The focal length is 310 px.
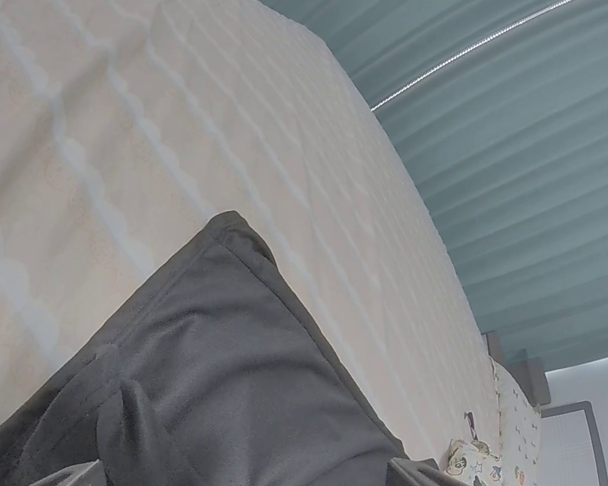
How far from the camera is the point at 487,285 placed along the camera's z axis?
5.170 ft

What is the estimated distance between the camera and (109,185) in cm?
18.9

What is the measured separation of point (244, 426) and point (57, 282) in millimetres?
145

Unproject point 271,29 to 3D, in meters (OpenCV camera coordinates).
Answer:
(-0.056, -0.509, 0.695)

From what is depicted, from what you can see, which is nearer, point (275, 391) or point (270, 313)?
point (275, 391)

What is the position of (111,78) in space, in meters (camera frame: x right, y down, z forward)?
(-0.155, -0.151, 0.231)

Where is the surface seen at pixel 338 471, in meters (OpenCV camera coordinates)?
(0.039, 0.199, 0.234)

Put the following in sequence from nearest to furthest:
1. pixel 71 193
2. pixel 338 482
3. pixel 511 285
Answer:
1. pixel 71 193
2. pixel 338 482
3. pixel 511 285

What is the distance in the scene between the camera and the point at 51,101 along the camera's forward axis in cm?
17.3

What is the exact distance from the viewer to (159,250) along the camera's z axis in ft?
0.651

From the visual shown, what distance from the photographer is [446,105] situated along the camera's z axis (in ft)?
4.470

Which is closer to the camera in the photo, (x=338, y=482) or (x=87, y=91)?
(x=87, y=91)

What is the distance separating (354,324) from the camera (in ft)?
1.207

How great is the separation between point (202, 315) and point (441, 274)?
3.006 ft

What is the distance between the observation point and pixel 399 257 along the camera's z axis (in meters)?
0.634

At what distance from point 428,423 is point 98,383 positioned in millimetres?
510

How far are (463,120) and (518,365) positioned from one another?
4.359 feet

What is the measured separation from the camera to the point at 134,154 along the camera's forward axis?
0.218 metres

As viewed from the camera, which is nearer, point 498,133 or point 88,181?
point 88,181

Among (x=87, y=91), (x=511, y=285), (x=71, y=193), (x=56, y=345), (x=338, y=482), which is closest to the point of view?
(x=56, y=345)

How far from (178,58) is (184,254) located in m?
0.259

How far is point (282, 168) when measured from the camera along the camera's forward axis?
0.385 meters

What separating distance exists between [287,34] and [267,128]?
22.26 inches
